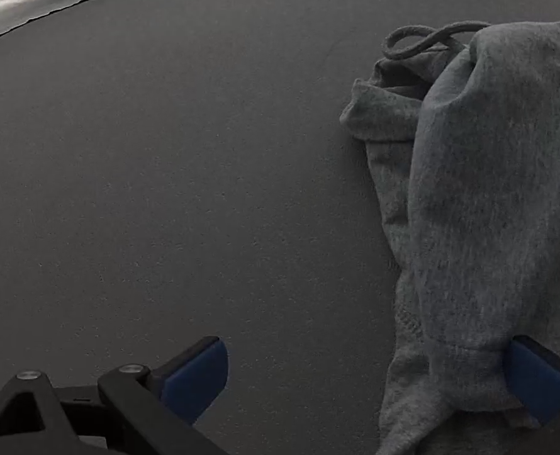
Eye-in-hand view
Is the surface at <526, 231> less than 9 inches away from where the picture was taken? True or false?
true
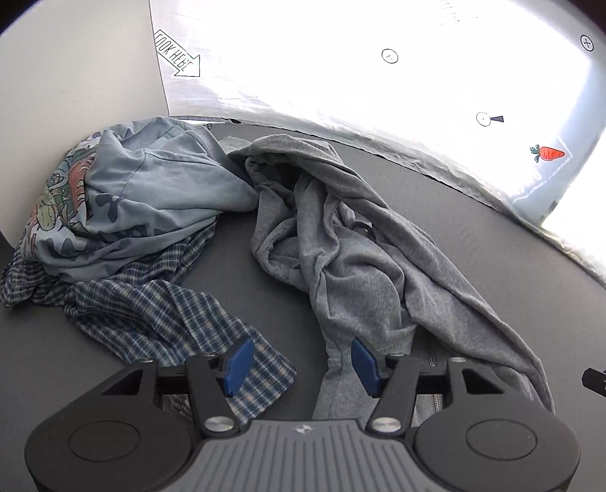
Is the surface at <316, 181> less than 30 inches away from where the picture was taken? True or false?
true
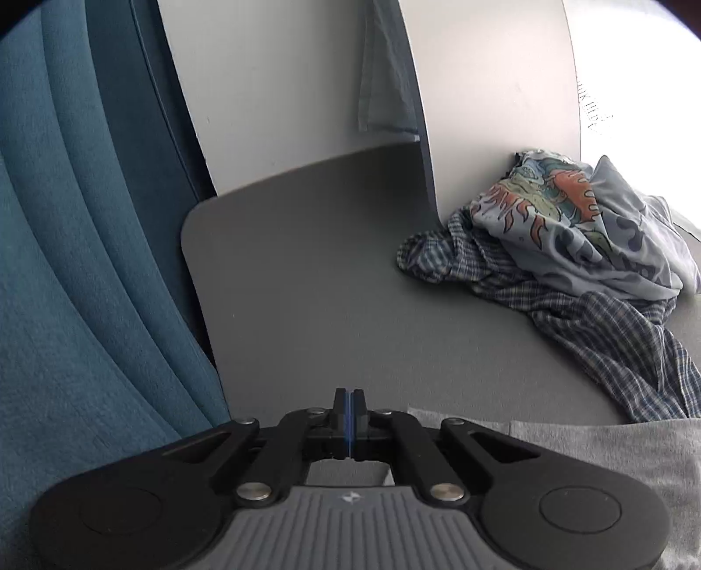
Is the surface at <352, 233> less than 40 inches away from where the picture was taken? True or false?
true
